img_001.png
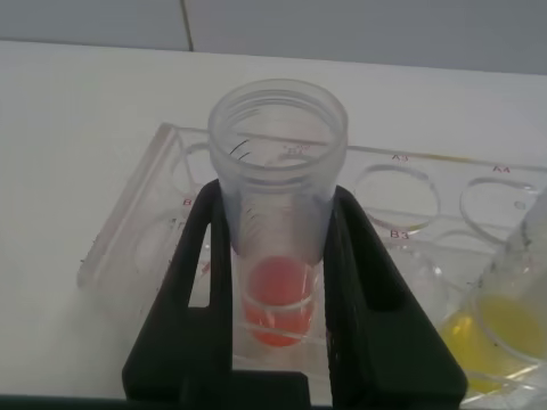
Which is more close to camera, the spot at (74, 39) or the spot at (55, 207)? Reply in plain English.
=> Closer: the spot at (55, 207)
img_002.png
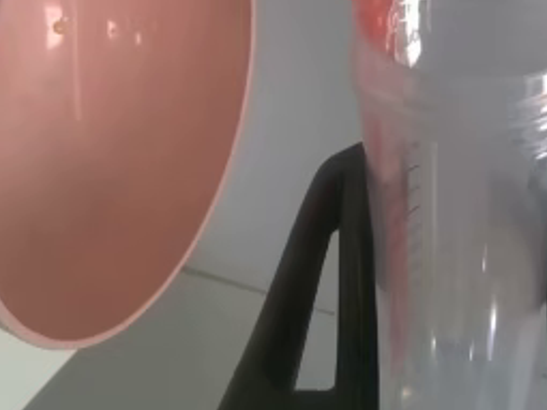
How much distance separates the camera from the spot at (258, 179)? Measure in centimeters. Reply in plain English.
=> 38.2 centimeters.
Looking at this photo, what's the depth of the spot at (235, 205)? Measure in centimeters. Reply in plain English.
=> Somewhere near 39.8 centimeters.
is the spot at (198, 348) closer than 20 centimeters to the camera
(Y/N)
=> N.
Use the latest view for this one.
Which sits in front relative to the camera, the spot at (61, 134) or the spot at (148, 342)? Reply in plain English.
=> The spot at (61, 134), by the look of it.
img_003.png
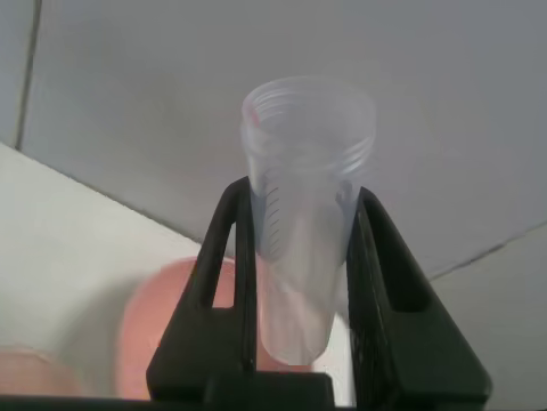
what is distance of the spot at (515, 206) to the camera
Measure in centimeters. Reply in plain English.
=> Roughly 29.4 centimeters from the viewpoint.
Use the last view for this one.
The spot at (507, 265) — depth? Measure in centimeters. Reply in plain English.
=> Approximately 33.6 centimeters.
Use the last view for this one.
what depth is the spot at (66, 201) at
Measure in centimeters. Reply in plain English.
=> Depth: 32.3 centimeters.
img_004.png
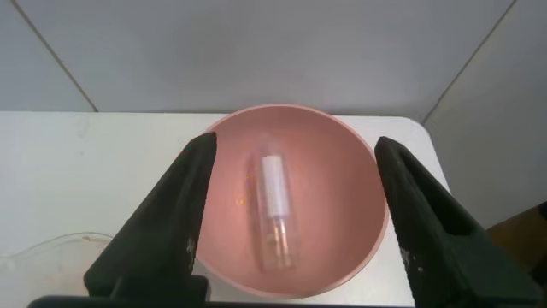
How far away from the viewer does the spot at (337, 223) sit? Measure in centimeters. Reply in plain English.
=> Its depth is about 23.1 centimeters.
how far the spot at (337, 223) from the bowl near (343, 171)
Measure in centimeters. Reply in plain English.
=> 4.4 centimeters
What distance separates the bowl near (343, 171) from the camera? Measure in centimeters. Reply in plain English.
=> That's 23.9 centimeters.
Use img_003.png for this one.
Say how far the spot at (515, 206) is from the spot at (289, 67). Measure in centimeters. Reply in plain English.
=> roughly 20.9 centimeters
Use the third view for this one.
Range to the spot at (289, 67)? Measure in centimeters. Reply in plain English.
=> 23.9 centimeters from the camera.
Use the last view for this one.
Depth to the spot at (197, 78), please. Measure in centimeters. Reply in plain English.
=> The depth is 28.2 centimeters.
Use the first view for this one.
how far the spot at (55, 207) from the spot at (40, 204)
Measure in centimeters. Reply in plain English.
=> Close to 1.2 centimeters.
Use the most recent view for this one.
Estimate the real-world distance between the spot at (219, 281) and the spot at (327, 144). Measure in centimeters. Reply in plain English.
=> They're about 14.9 centimeters apart.
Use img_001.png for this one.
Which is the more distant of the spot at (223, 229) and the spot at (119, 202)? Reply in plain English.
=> The spot at (119, 202), I'd say.
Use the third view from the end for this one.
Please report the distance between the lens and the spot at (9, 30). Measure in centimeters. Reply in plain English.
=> The spot at (9, 30) sits about 23.9 centimeters away.
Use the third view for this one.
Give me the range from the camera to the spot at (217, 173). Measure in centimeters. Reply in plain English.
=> Its depth is about 31.1 centimeters.
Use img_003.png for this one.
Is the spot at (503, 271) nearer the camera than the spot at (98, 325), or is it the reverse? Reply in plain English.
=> It looks like the spot at (98, 325) is nearer.
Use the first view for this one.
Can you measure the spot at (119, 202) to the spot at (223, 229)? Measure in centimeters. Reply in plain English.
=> Around 14.6 centimeters.
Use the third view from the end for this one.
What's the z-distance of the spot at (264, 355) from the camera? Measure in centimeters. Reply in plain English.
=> 8.5 centimeters or so.
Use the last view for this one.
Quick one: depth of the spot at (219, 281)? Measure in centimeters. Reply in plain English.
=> About 23.4 centimeters from the camera.
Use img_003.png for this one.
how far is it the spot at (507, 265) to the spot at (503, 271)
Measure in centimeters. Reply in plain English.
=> Roughly 0.8 centimeters.
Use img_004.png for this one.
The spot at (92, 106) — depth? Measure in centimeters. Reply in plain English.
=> Estimated at 31.7 centimeters.
